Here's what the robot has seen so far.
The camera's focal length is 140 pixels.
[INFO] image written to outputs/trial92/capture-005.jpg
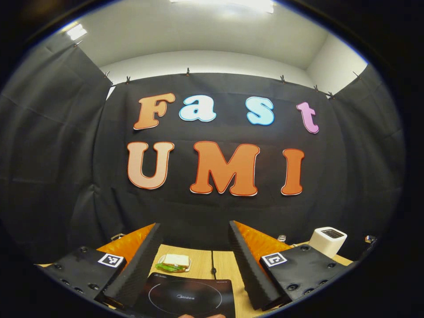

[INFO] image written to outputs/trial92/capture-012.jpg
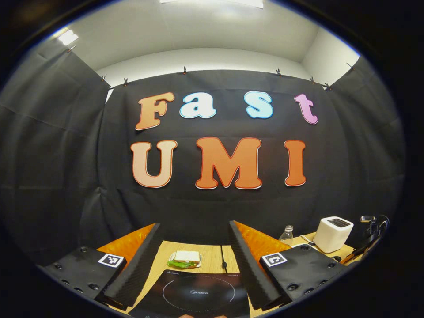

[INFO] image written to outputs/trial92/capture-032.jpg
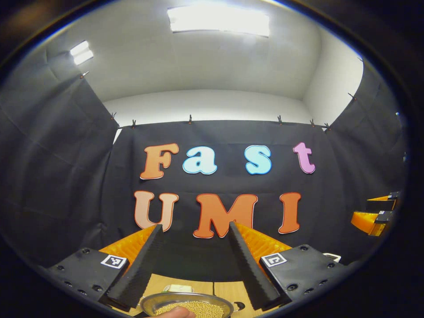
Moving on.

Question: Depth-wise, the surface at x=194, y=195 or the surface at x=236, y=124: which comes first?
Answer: The surface at x=194, y=195.

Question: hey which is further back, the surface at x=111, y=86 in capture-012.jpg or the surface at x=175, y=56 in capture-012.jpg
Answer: The surface at x=175, y=56 in capture-012.jpg.

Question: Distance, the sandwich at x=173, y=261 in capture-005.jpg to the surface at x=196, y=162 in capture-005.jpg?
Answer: Approximately 535mm.

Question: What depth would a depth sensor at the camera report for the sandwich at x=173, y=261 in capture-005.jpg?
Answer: Approximately 398mm.

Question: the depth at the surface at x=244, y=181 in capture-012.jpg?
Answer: Approximately 662mm.

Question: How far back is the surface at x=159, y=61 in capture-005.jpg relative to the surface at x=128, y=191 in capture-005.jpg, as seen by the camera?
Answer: Approximately 834mm.

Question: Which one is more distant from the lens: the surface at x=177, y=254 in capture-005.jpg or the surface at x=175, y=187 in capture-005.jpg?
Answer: The surface at x=175, y=187 in capture-005.jpg.

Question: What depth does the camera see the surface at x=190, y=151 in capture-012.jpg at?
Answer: Approximately 707mm.

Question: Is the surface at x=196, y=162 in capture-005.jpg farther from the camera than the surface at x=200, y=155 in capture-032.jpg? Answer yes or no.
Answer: No.

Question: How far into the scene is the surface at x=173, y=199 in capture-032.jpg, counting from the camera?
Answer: Approximately 733mm.

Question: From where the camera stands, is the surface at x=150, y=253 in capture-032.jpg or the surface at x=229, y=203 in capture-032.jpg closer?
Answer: The surface at x=150, y=253 in capture-032.jpg.

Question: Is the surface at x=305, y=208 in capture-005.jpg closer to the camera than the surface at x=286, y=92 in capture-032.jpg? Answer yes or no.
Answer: Yes.

